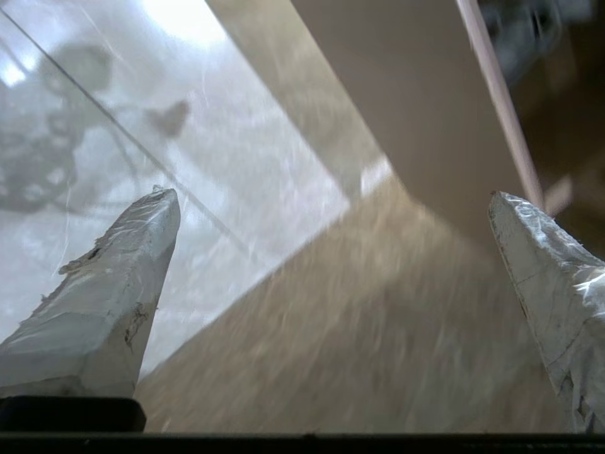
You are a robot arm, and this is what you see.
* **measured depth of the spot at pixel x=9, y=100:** 500 mm
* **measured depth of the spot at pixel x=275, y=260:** 735 mm
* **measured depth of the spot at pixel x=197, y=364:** 746 mm
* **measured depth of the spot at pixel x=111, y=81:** 524 mm
